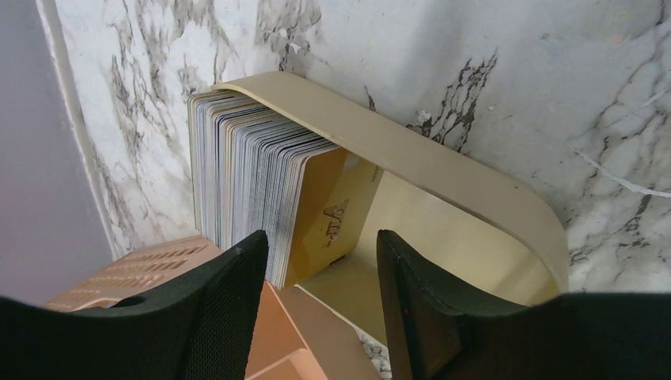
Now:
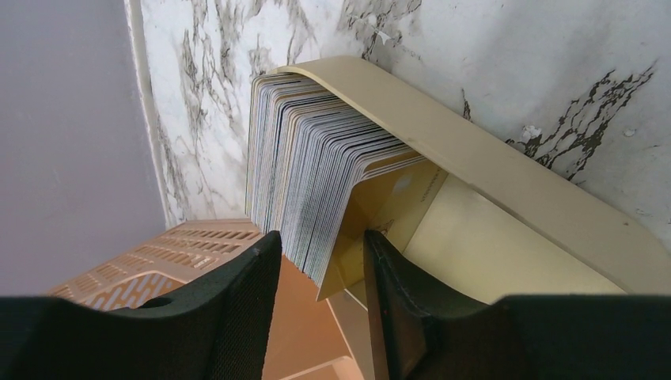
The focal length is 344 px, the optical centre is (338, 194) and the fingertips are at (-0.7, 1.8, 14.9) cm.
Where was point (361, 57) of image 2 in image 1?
[279, 67]
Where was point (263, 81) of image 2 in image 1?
[197, 98]
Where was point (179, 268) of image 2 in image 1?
[128, 291]
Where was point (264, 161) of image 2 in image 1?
[208, 174]
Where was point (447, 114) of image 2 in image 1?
[358, 109]
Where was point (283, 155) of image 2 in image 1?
[225, 165]
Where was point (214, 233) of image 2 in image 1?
[162, 255]
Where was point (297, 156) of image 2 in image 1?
[237, 164]
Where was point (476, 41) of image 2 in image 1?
[369, 45]
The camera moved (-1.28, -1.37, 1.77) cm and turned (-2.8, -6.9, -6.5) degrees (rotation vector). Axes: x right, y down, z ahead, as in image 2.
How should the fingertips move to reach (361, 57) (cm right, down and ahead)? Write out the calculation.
Same point in image 1: (279, 67)
Lens distortion: small
With the camera's turn undone = (279, 67) rotated by (2.8, 6.9, 6.5) degrees = (336, 45)
Disparity in x = 336 - 361 = -25 px
Pixels from centre = 336 - 338 = -2 px
Depth = (focal length * move right - pixels from centre * move ahead) / disparity = (344 * (-1.28) - (-2) * 1.77) / (-25) = (-440.32 - (-3.54)) / (-25) = -436.78 / (-25) = 17.5 cm
Right of the camera = (x - centre x) * depth / focal length = (361 - 338) * 17.5 / 344 = 1.2 cm
Down from the camera = (y - centre y) * depth / focal length = (57 - 194) * 17.5 / 344 = -7.0 cm
Offset = (right, down, depth) - fingertips = (1.2, -7.0, 17.5) - (-0.7, 1.8, 14.9) = (1.9, -8.8, 2.6) cm
Is that point where the fingertips would close? no
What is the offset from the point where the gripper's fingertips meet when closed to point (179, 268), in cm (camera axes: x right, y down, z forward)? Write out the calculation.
Same point in image 1: (128, 291)
Lens distortion: small
With the camera's turn undone = (128, 291) rotated by (2.8, 6.9, 6.5) degrees = (175, 247)
Disparity in y = 247 - 268 = -21 px
Pixels from centre = 247 - 194 = 53 px
Depth = (focal length * move down - pixels from centre * move ahead) / disparity = (344 * (-1.37) - 53 * 1.77) / (-21) = (-471.28 - 93.81) / (-21) = -565.09 / (-21) = 26.9 cm
Right of the camera ~ -12.6 cm
Down from the camera ~ 5.9 cm
Offset = (right, down, depth) - fingertips = (-12.6, 5.9, 26.9) - (-0.7, 1.8, 14.9) = (-11.9, 4.1, 12.0) cm
Is that point where the fingertips would close? no
